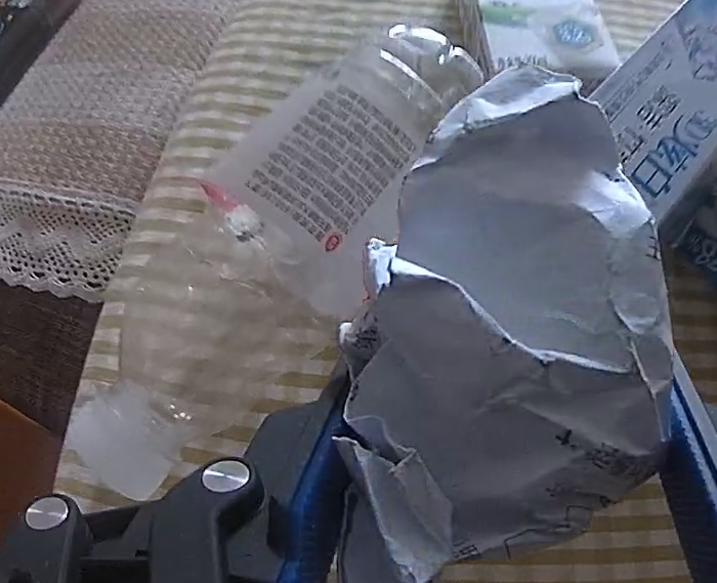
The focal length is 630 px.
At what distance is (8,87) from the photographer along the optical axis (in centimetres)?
37.1

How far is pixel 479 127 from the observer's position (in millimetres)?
95

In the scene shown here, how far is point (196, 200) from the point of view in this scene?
0.242 meters

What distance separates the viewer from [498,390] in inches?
3.41

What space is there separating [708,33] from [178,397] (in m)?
0.233

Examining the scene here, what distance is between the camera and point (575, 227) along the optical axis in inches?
3.52

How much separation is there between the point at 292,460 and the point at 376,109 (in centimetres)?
12.2

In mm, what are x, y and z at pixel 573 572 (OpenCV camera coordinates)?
(58, 85, 167)

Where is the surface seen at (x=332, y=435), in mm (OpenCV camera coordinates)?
(-5, 22, 97)

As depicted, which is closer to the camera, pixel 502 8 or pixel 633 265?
pixel 633 265

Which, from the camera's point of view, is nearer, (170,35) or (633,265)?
(633,265)

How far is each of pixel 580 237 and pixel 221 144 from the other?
0.196 m

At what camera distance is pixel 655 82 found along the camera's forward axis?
194 millimetres

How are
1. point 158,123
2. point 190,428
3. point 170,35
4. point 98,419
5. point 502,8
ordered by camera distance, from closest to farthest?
point 98,419 → point 190,428 → point 502,8 → point 158,123 → point 170,35

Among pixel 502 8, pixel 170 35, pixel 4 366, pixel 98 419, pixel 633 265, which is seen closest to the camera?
pixel 633 265

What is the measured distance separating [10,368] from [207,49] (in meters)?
0.222

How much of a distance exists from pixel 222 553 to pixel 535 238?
0.063m

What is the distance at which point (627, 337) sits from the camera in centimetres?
8.4

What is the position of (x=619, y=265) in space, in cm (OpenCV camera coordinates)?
(3.8, -0.3, 8.6)

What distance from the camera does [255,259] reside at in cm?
22.6

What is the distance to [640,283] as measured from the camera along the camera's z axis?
3.35 inches

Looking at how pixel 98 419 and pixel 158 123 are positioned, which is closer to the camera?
pixel 98 419
